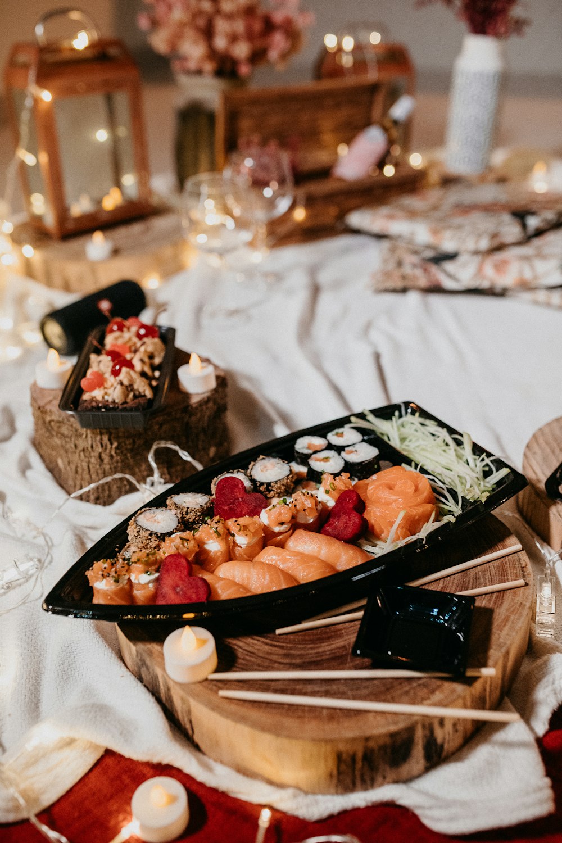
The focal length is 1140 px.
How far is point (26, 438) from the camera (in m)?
1.164
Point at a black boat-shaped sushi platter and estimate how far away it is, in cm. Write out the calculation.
Pixel: (295, 594)
Edge pixels: (43, 608), (525, 483)
Apparent size = sqrt((525 - 43)^2 + (608 - 483)^2) = 498 px
Actual size: about 36.9 cm
Depth = focal length * actual size / apparent size = 1140 * 36.9 / 498 = 84.5 cm
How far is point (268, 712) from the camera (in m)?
0.780
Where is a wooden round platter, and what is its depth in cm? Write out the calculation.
Pixel: (336, 731)
Edge pixels: (185, 731), (525, 637)
Apparent size = sqrt((525 - 185)^2 + (731 - 637)^2) = 353 px
Actual size: about 24.8 cm
Depth = focal length * actual size / apparent size = 1140 * 24.8 / 353 = 80.1 cm
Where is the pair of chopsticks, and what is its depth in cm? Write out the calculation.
Pixel: (415, 583)
Edge pixels: (276, 633), (521, 549)
Apparent size = sqrt((521 - 276)^2 + (633 - 549)^2) = 259 px
Actual size: about 19.4 cm
Depth = focal length * actual size / apparent size = 1140 * 19.4 / 259 = 85.4 cm
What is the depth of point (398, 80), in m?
1.869
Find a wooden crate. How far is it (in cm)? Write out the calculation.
Pixel: (312, 145)
Edge pixels: (225, 91), (386, 199)
Apparent size = sqrt((386 - 225)^2 + (199 - 91)^2) = 194 px
Actual size: about 29.2 cm
Depth = focal length * actual size / apparent size = 1140 * 29.2 / 194 = 171.6 cm
